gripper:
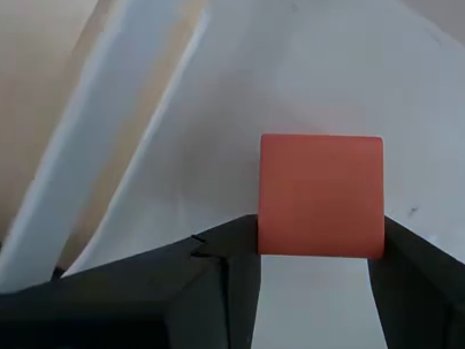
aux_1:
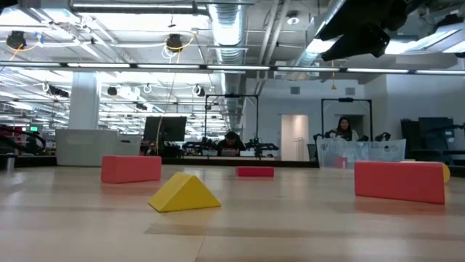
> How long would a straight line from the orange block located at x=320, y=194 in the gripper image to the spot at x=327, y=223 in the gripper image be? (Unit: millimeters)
It comes to 7 millimetres.
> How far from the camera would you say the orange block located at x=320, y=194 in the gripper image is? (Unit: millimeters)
About 80 millimetres.
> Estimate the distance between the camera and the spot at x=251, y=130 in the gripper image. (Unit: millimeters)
Around 122 millimetres.
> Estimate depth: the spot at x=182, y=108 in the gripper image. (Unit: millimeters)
The spot at x=182, y=108 in the gripper image sits about 119 millimetres away.
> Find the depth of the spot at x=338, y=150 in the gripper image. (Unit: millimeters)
Approximately 80 millimetres.
